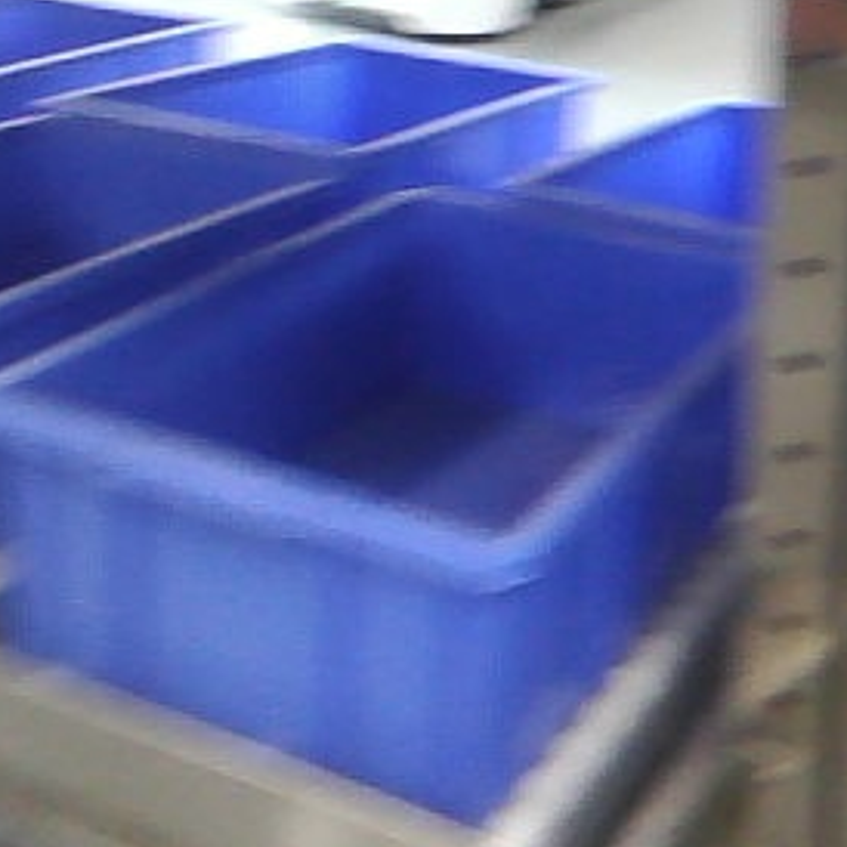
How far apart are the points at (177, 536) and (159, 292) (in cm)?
30.5
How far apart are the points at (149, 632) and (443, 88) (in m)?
1.000
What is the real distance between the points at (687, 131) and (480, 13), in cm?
150.9
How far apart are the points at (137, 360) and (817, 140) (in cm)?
49.0
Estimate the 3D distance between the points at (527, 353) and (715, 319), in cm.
17.1
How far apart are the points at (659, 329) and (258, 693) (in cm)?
45.6
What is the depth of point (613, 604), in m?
0.854
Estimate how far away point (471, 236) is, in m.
1.245
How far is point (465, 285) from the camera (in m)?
1.255
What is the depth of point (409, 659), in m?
0.785
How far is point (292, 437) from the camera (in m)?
1.100
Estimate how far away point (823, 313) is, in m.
0.704
